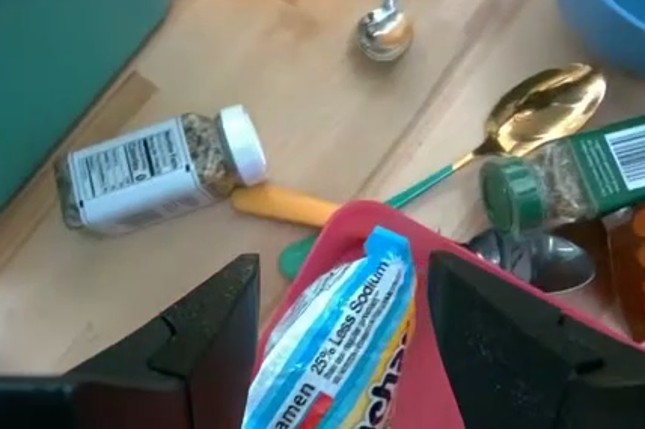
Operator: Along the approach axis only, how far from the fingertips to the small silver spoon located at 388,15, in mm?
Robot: Around 216 mm
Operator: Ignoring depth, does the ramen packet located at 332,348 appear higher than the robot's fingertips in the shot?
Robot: No
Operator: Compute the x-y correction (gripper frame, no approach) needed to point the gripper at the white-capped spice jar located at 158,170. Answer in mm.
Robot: 83 mm left and 23 mm down
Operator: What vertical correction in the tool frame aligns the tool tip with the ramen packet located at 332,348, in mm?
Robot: 50 mm down
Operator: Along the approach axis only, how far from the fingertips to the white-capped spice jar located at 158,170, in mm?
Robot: Around 143 mm
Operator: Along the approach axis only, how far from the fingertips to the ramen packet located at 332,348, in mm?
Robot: Around 37 mm
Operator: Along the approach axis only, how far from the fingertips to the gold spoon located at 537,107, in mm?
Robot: Around 163 mm
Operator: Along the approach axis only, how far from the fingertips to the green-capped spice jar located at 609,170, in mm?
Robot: Around 125 mm
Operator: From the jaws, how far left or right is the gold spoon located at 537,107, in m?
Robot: 0.117 m right
